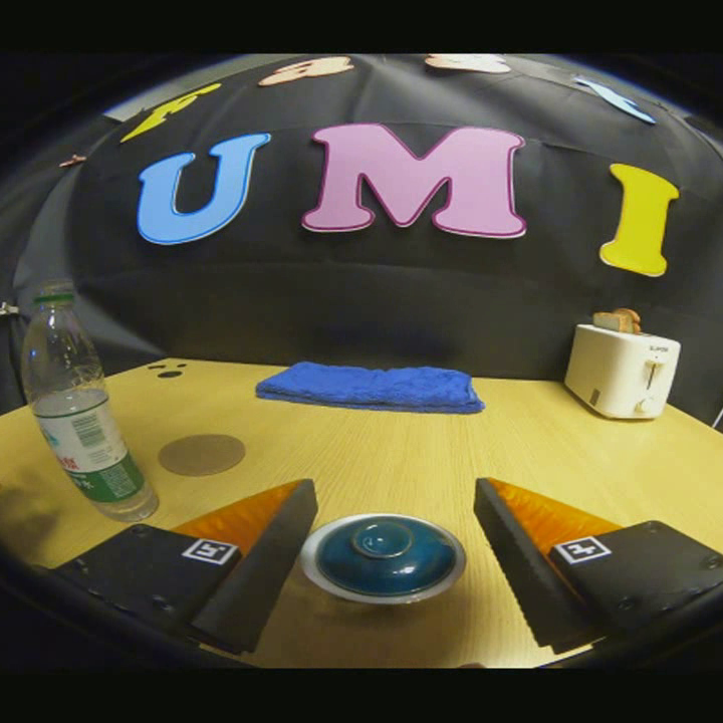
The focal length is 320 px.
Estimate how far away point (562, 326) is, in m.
0.58
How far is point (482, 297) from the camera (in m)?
0.58
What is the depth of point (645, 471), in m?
0.27
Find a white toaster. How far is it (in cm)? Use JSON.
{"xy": [623, 370], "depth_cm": 41.2}
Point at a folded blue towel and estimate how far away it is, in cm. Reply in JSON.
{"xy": [372, 387], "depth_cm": 53.7}
